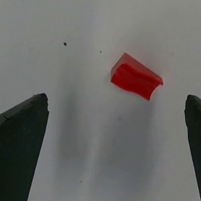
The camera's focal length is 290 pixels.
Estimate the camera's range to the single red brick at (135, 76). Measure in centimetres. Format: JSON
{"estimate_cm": 18.0}
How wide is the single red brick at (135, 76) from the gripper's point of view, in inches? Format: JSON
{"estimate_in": 0.7}
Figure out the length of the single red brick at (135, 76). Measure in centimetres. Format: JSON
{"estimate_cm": 3.1}
